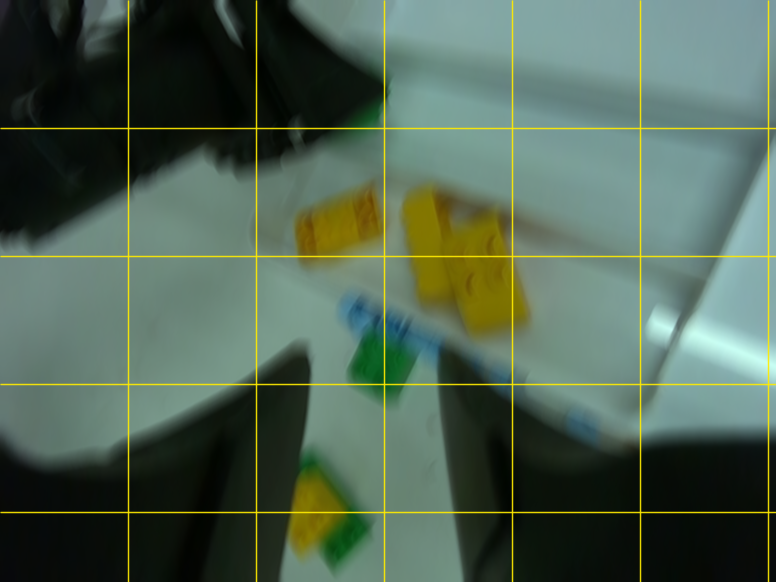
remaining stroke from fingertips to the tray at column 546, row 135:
6.9 inches
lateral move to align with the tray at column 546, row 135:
3.9 inches right
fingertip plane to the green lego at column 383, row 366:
2.7 inches
